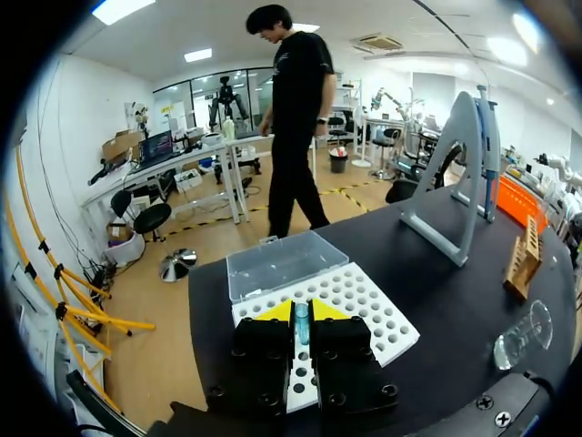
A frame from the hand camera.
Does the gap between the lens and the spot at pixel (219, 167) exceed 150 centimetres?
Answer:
Yes.
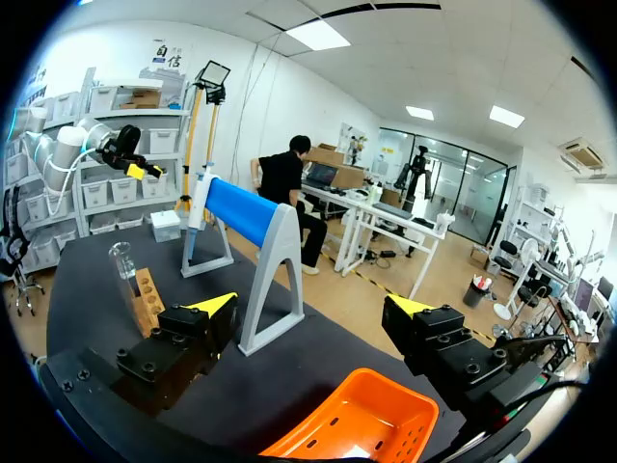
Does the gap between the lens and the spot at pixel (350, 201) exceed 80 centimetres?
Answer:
Yes.
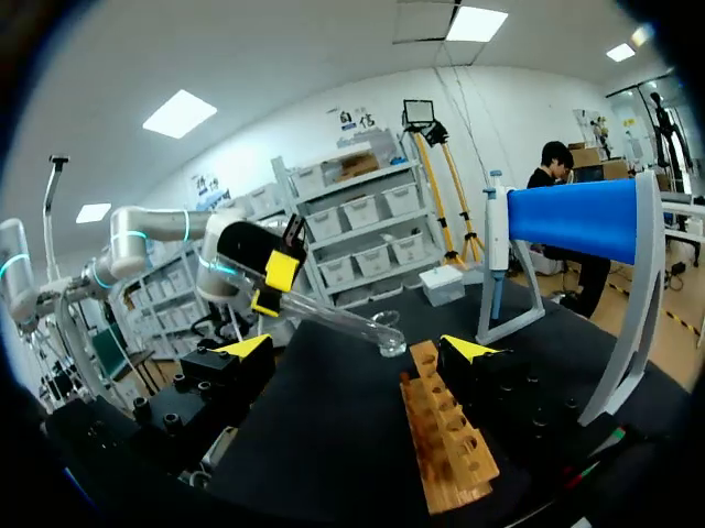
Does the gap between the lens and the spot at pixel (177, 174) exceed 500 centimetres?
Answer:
No.
